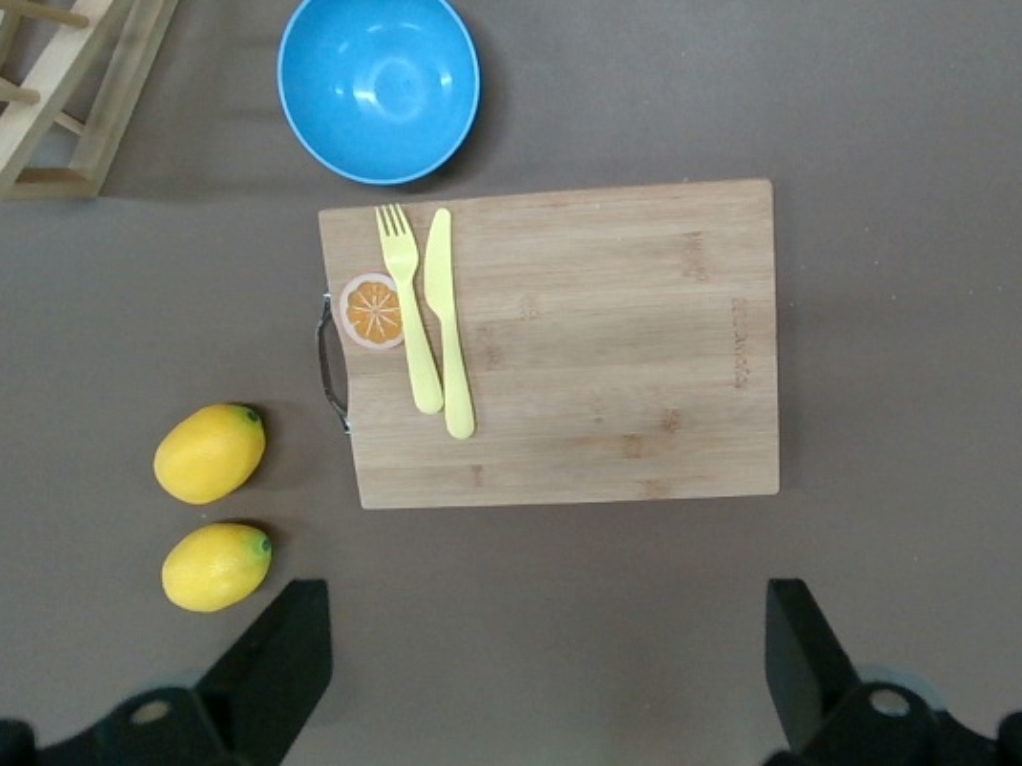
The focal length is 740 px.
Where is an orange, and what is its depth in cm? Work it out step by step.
Location: (371, 321)
Opposite edges: (365, 274), (374, 348)
Size in the image = sqrt((374 - 365)^2 + (348 - 274)^2) = 75 px
Real size ≈ 5.6 cm
Depth = focal length * real size / size in the image = 740 * 5.6 / 75 = 55.3 cm
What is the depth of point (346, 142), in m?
0.516
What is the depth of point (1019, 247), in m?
0.530
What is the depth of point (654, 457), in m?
0.564
